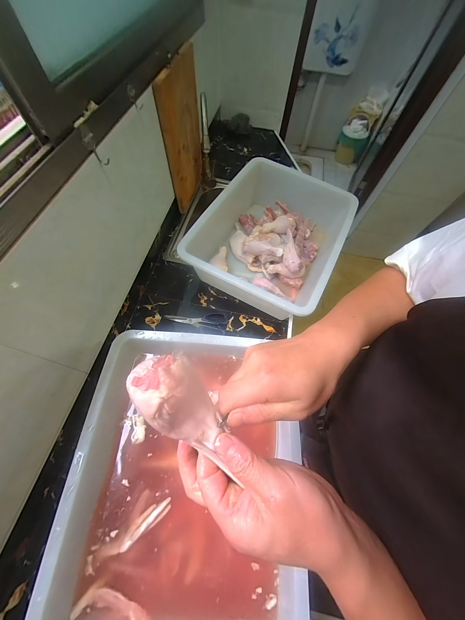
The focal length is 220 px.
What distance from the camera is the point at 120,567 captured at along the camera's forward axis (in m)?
0.369

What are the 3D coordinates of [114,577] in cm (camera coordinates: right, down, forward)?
(-19.2, 43.3, 36.2)

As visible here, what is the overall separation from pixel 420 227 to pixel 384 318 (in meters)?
1.442

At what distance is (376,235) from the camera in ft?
4.633

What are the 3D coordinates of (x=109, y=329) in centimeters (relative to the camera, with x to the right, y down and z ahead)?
(-29.8, 4.8, 54.1)

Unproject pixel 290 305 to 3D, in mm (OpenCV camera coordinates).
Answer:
(136, -12, 524)

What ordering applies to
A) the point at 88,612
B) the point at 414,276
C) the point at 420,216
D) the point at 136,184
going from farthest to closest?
the point at 420,216
the point at 136,184
the point at 88,612
the point at 414,276

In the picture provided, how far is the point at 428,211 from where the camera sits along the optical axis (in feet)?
3.866

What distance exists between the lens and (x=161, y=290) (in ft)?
2.262

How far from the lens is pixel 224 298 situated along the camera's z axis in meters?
0.688

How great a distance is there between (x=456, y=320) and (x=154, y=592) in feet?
1.877

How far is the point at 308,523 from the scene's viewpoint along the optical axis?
0.507 ft

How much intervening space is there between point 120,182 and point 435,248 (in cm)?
54.1

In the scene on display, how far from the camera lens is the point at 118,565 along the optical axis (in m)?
0.369

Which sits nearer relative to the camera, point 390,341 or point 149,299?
point 390,341

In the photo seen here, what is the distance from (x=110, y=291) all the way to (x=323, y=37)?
3.766ft

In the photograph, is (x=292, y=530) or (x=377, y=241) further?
(x=377, y=241)

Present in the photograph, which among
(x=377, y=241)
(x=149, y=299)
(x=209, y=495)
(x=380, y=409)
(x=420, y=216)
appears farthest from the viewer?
(x=377, y=241)

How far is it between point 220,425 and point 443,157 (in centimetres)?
131.4

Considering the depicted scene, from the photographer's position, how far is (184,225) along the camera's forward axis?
84.1 cm

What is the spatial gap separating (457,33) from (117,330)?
1.131m

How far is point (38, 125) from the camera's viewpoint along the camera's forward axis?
31.0 centimetres

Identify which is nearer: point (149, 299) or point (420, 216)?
point (149, 299)
